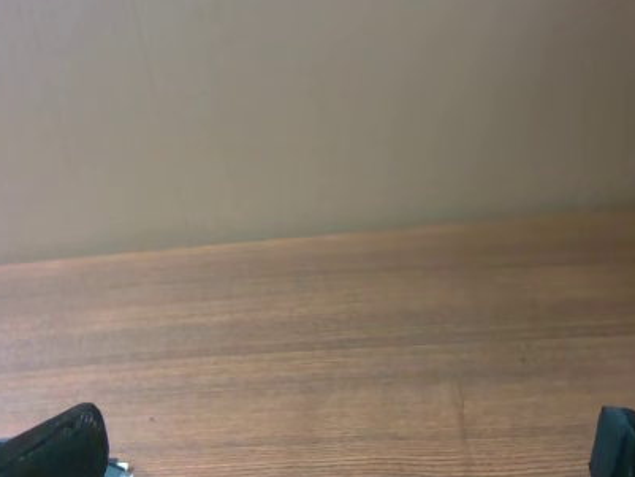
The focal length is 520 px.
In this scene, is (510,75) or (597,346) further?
(510,75)

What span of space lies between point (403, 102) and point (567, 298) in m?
0.277

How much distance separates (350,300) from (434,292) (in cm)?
7.9

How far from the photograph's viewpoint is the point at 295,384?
390mm

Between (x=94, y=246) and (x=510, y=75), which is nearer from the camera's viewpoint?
(x=510, y=75)

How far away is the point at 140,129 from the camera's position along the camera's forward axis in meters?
0.610

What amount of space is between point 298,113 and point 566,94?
30.0 centimetres

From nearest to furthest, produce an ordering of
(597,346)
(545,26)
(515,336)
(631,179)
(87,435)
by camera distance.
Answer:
(87,435) → (597,346) → (515,336) → (545,26) → (631,179)

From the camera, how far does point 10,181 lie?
25.67 inches

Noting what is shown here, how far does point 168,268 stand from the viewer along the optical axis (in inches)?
23.90

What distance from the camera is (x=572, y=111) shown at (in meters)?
0.559

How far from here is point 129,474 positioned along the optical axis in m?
0.325

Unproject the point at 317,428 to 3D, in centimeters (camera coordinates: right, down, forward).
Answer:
(0.1, 12.8, 34.4)

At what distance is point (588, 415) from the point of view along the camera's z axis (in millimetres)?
316

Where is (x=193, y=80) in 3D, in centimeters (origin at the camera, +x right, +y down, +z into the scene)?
(-13.5, -17.5, 58.1)

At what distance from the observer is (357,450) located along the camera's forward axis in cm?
32.2

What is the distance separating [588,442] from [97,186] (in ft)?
1.916
